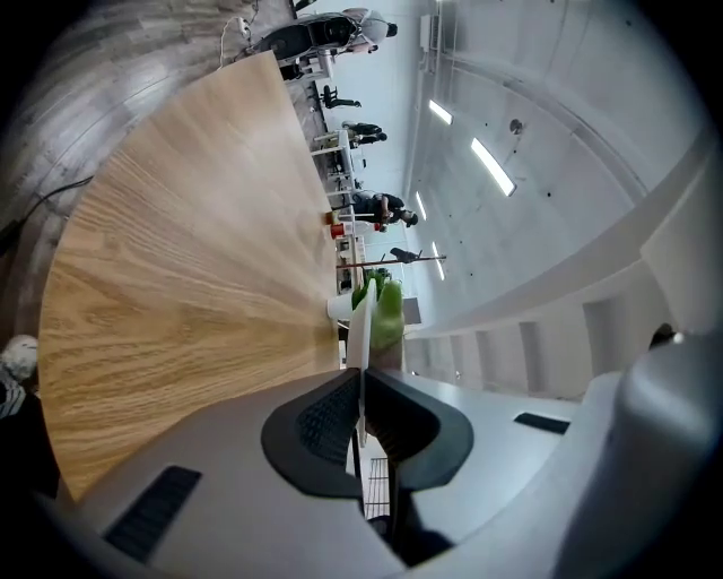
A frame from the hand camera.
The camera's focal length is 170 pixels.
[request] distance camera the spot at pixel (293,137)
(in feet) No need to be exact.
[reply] 1
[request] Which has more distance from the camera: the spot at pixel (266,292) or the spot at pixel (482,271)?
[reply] spot at pixel (482,271)
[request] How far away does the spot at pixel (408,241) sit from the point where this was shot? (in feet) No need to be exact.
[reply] 19
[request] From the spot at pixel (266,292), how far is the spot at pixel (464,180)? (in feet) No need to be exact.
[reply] 16
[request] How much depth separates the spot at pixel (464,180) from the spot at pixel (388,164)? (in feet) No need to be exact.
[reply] 5
